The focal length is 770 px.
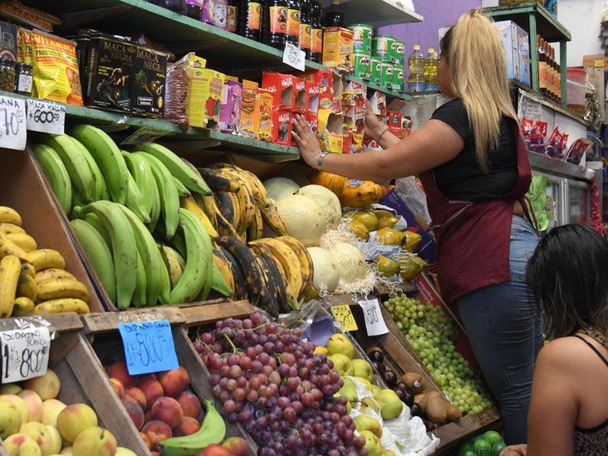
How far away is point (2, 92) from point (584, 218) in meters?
5.76

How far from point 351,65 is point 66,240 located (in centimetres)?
223

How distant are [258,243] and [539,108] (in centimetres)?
315

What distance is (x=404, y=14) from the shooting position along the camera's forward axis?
4764 mm

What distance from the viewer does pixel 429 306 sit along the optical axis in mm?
3996

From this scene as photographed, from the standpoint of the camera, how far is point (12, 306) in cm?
207

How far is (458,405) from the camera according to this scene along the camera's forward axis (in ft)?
11.6

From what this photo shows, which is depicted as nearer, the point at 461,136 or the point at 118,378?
the point at 118,378

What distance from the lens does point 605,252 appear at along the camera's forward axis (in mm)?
2179

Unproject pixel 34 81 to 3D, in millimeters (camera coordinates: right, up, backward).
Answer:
(-901, 489, -2567)

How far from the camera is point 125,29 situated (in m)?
3.26

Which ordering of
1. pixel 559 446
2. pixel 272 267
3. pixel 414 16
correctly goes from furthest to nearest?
pixel 414 16, pixel 272 267, pixel 559 446

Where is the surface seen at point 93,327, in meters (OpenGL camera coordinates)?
(-0.58, -0.27, -2.10)

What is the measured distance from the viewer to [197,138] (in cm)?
331

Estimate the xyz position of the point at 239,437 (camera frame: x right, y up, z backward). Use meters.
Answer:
(-0.19, -0.61, -2.24)

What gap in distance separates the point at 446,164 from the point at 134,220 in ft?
4.84

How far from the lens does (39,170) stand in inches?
99.5

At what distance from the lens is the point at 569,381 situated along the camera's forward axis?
2.05 metres

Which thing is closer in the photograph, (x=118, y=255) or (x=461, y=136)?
(x=118, y=255)

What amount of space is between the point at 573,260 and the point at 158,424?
125 cm

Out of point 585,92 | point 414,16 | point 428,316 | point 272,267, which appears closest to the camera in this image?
point 272,267

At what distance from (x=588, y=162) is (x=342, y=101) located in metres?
4.13

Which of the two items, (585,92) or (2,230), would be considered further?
(585,92)
